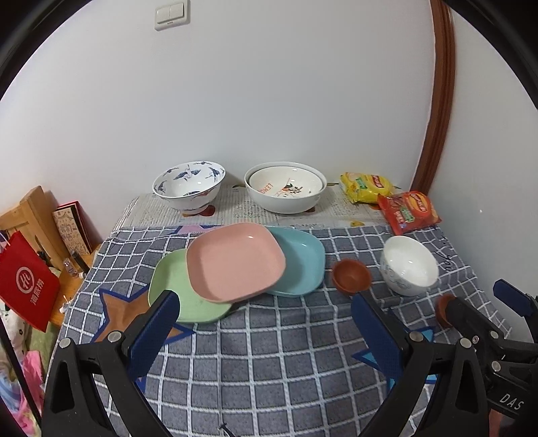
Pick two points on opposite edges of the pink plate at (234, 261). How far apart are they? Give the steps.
Physical size ~ 14.3 cm
Opposite edges: (189, 277), (279, 247)
Size in pixels = sqrt((279 - 189)**2 + (277 - 247)**2) = 95 px
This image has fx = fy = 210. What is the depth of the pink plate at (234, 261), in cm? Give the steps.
Depth = focal length * physical size / size in pixels = 210 * 14.3 / 95 = 31.6 cm
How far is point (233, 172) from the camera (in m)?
0.567
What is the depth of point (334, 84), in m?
0.421
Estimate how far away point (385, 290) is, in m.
0.320
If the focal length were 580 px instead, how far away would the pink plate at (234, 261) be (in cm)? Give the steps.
Depth = focal length * physical size / size in pixels = 580 * 14.3 / 95 = 87.3 cm
